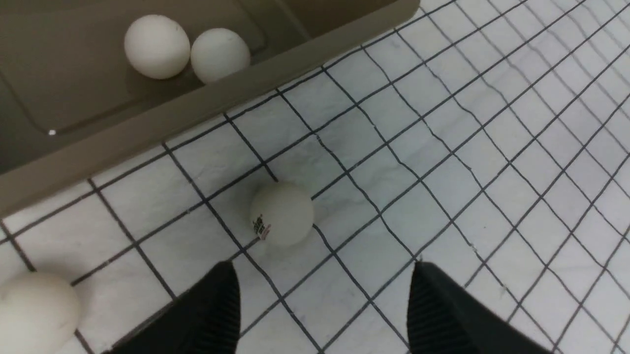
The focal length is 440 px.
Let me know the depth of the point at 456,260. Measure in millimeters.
355

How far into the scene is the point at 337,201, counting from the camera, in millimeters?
337

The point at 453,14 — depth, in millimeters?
502

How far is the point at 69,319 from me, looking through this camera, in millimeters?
219

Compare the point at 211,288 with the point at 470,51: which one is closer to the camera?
point at 211,288

